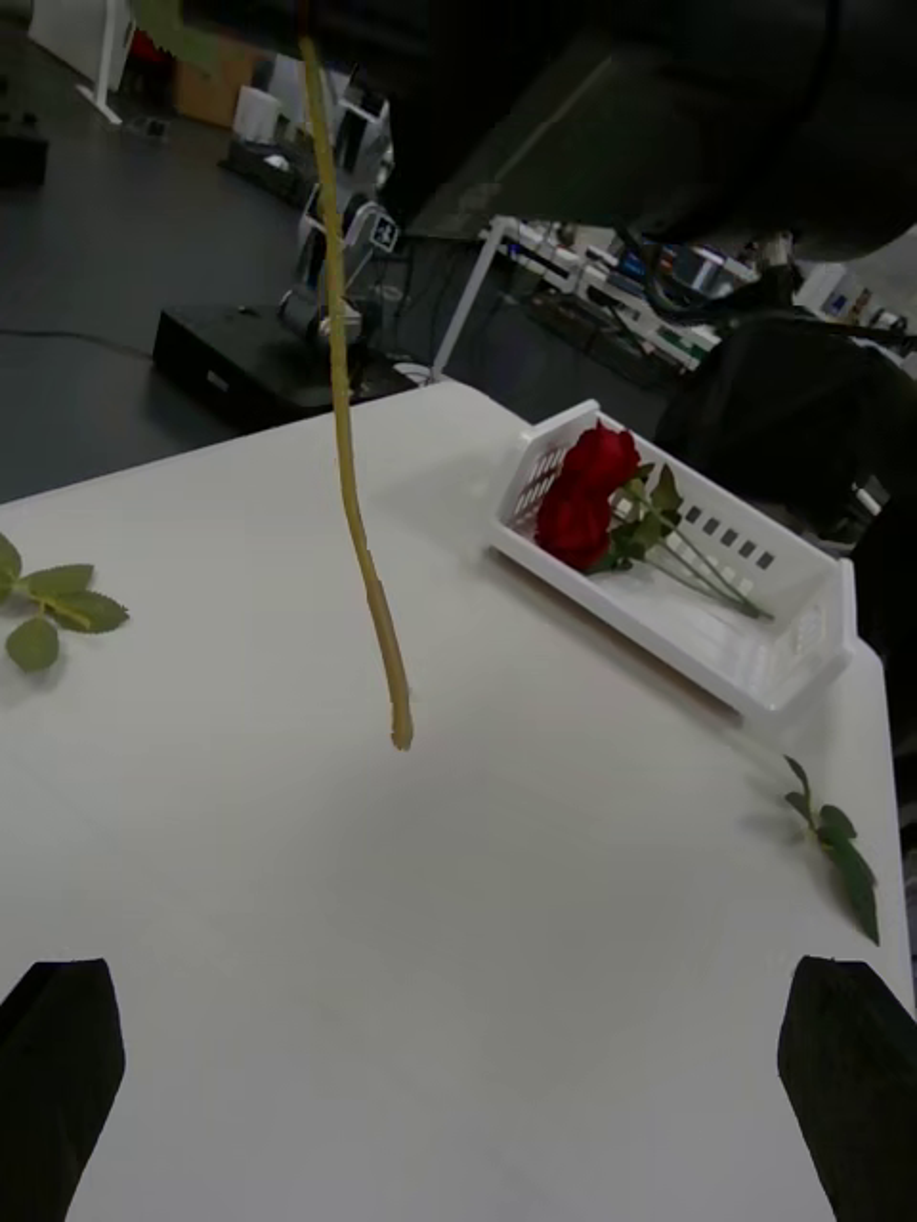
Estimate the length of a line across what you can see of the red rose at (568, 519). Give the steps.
Real span: about 8.2 cm
Opposite edges: (540, 503), (608, 542)
Apparent span = sqrt((608 - 540)^2 + (542 - 503)^2) = 78 px
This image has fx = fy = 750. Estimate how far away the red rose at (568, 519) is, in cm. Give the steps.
Depth = focal length * real span / apparent span = 750 * 8.2 / 78 = 78.8 cm
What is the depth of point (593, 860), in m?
0.504
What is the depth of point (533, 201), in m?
0.200
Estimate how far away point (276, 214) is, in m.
4.249
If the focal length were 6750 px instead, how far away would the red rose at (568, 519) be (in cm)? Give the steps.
Depth = focal length * real span / apparent span = 6750 * 8.2 / 78 = 709.6 cm
